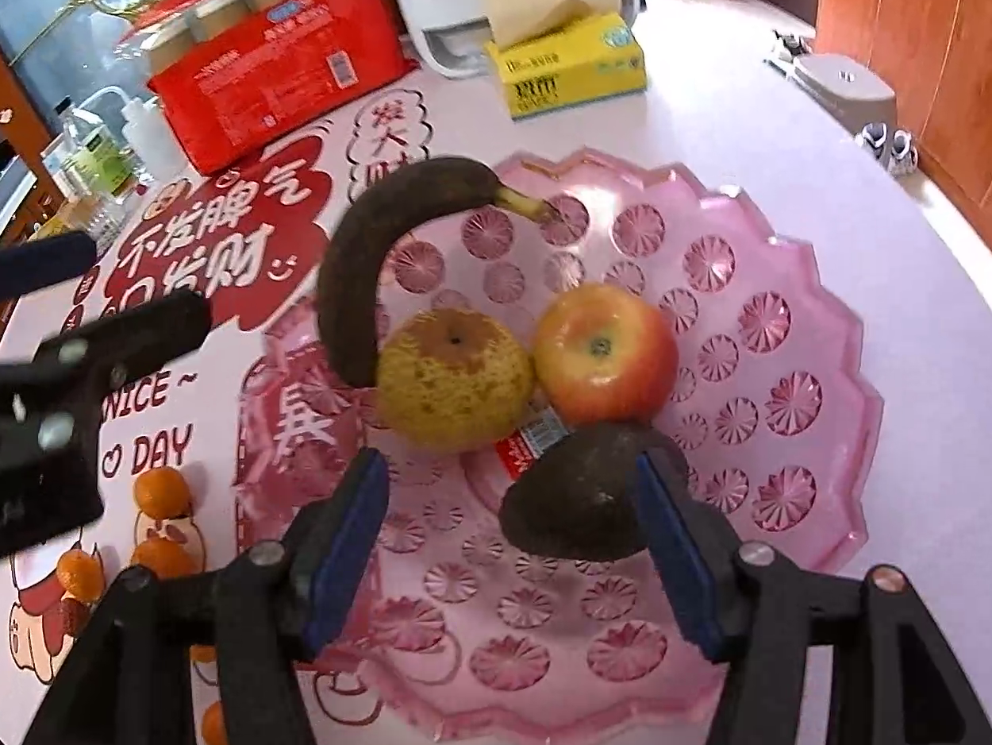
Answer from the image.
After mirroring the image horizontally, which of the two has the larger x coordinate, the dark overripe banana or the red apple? The dark overripe banana
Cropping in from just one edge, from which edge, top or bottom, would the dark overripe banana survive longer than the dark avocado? Bottom
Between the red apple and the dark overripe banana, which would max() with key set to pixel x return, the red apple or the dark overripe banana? The red apple
